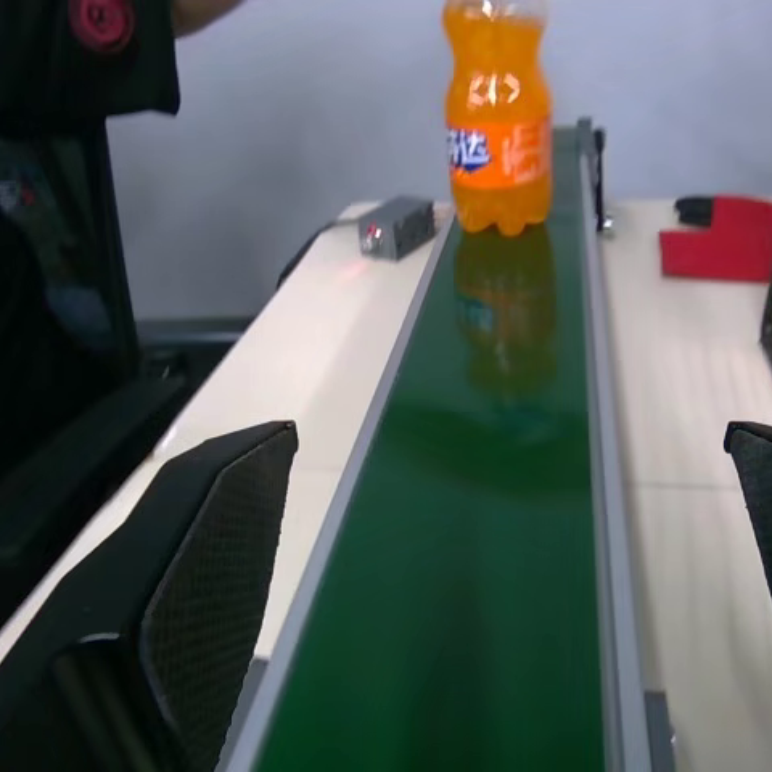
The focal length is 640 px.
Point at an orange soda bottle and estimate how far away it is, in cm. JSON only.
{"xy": [497, 111], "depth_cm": 37.0}
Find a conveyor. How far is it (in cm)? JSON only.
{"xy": [488, 563], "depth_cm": 18.1}
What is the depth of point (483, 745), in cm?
14.0
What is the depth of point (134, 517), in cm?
6.7
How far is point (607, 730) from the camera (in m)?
0.141
